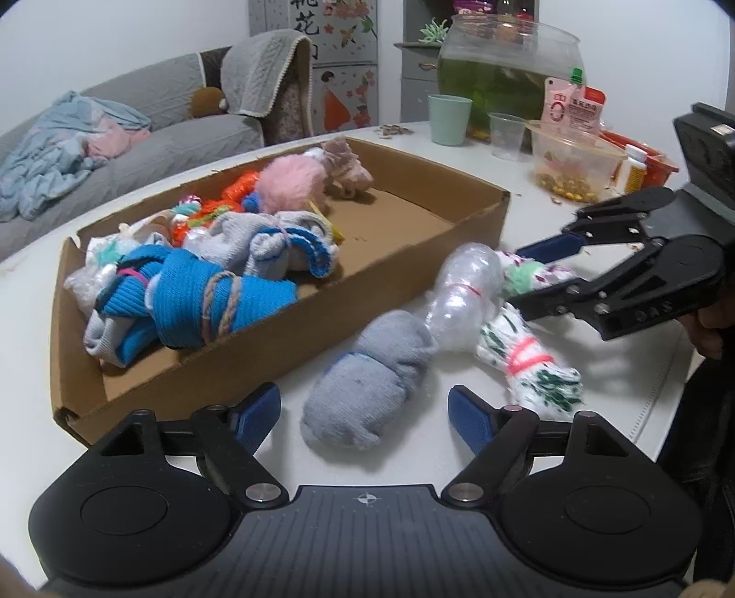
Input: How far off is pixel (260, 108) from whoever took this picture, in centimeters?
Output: ~97.7 centimeters.
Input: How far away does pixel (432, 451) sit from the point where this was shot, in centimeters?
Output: ~14.3 centimeters.
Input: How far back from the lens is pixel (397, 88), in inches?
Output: ~53.5 inches.
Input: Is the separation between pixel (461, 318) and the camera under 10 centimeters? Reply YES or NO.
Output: NO.
